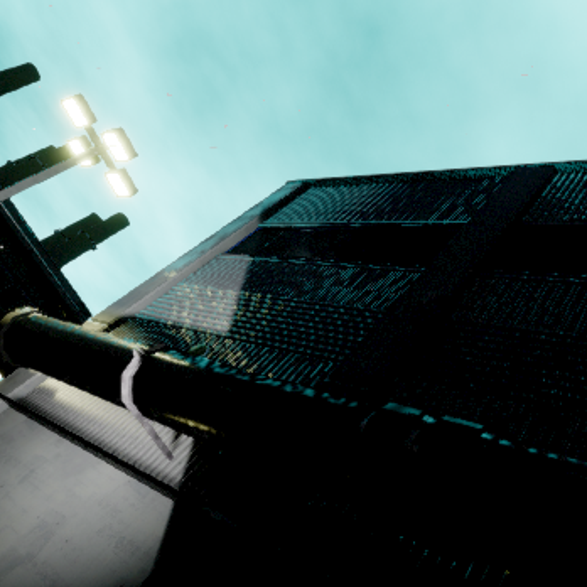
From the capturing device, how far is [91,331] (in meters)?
9.85

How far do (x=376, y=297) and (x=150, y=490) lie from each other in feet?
16.1

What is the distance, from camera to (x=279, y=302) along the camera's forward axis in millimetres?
11494

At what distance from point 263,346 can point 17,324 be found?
4.87m

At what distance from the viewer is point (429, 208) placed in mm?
12617

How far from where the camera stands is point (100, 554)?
294 inches

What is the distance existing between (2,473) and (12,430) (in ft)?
4.25

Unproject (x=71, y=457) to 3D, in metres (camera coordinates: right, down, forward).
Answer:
(-3.58, 2.72, 9.68)

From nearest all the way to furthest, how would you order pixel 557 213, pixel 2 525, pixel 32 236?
pixel 2 525
pixel 557 213
pixel 32 236

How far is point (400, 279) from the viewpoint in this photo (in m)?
10.3

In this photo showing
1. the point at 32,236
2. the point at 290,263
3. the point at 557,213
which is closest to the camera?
the point at 557,213

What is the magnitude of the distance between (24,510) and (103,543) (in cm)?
207

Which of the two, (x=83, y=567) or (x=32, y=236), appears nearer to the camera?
(x=83, y=567)

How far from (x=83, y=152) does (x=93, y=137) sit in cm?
45

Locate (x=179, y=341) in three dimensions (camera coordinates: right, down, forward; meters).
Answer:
(-2.27, 0.99, 11.76)

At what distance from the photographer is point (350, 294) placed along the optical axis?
10.6 metres

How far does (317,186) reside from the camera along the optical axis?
17166 mm

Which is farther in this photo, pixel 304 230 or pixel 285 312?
pixel 304 230

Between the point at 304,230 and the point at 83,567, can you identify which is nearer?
the point at 83,567

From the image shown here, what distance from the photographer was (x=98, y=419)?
10.4m

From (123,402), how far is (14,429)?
4496mm

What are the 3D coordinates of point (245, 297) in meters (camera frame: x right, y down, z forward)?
(-0.98, 0.09, 12.33)

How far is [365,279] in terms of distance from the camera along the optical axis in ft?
35.7
